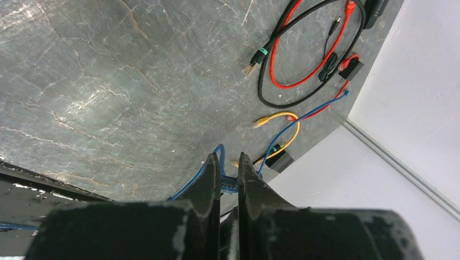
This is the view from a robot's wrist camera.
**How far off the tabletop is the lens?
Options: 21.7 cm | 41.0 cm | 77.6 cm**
21.7 cm

